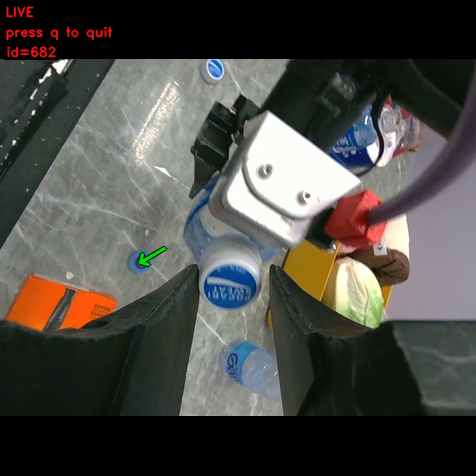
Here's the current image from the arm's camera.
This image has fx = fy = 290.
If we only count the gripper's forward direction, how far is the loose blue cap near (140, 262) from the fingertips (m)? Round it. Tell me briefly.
Something like 0.14 m.
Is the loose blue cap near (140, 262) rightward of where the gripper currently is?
no
